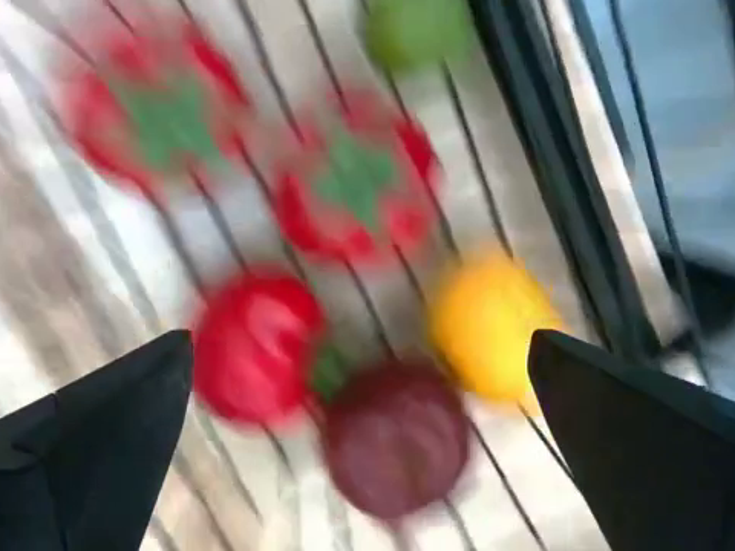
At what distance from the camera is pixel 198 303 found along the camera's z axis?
9.74 inches

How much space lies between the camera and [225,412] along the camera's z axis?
0.202 m

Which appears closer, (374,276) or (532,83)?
(532,83)

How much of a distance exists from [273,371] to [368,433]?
5.8 centimetres

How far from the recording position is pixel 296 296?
0.672 ft

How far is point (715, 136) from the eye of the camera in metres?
0.270

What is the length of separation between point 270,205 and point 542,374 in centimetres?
16.3

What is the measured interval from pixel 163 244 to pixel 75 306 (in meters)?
0.056

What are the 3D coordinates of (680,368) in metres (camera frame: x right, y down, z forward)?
(0.161, 0.048, 0.271)

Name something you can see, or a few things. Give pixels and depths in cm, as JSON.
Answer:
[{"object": "orange-yellow fruit", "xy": [490, 325], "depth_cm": 21.2}, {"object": "green fruit", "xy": [414, 29], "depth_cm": 19.2}]

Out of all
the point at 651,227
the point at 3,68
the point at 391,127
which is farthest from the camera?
the point at 651,227

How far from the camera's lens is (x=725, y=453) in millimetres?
69

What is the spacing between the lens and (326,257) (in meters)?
0.193

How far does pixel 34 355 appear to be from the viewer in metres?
0.242

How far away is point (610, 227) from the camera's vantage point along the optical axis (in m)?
0.249

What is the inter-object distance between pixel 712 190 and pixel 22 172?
1.140 feet

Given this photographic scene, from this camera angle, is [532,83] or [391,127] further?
[532,83]

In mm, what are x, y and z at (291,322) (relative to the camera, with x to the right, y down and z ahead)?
(-31, 19, 200)
